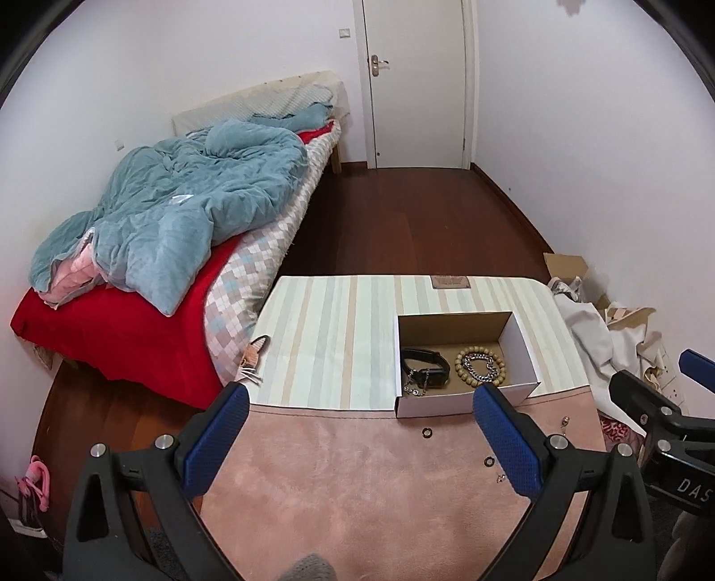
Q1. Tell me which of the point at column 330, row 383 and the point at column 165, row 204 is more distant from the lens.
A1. The point at column 165, row 204.

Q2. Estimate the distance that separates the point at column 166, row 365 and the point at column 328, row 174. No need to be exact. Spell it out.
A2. Two hundred fifteen centimetres.

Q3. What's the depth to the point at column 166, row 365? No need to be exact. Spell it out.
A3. Fifty-one centimetres.

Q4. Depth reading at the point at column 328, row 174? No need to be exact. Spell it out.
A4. Two hundred twenty-three centimetres.

